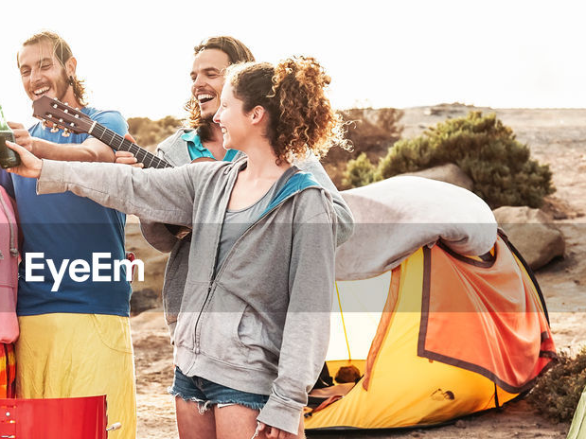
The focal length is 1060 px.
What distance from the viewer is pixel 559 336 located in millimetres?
10675

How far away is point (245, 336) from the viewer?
301 cm

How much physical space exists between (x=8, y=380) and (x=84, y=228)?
23.2 inches

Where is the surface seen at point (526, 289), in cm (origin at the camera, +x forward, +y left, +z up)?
(879, -187, -57)

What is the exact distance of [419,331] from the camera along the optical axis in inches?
316

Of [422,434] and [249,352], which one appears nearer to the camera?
[249,352]

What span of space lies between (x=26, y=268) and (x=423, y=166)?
41.7ft

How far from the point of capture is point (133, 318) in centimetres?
1409

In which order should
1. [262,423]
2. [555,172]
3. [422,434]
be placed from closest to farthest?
[262,423], [422,434], [555,172]

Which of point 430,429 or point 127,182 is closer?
point 127,182

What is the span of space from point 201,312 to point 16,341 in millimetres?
856

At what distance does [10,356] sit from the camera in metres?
3.57

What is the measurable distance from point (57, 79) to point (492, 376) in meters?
5.58

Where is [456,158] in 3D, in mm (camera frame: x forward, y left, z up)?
(15943, -2370, 884)

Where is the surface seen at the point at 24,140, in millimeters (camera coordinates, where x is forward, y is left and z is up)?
(3271, 838, 249)

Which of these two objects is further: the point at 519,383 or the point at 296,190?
the point at 519,383

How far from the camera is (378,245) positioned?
8.16m

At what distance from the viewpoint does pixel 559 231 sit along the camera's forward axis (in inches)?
548

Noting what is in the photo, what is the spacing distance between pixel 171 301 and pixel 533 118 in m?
33.5

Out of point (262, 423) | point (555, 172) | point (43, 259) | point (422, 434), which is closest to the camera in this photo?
point (262, 423)

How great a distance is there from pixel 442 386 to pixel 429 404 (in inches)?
6.8

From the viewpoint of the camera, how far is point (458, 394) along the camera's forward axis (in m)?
8.37

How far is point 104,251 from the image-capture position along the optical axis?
3585mm
